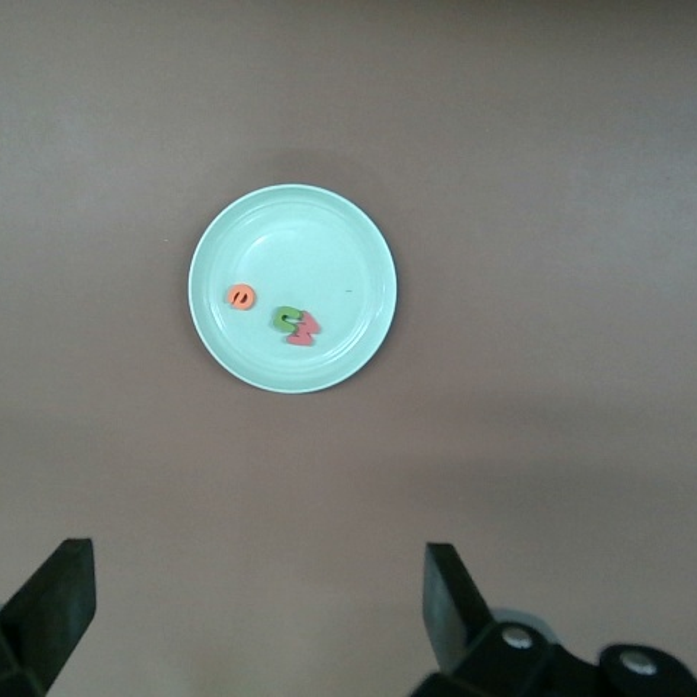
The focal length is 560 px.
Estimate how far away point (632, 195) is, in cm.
53.7
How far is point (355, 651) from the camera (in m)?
0.630
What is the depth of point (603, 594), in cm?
60.7
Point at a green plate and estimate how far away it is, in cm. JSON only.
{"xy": [298, 234], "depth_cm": 54.6}
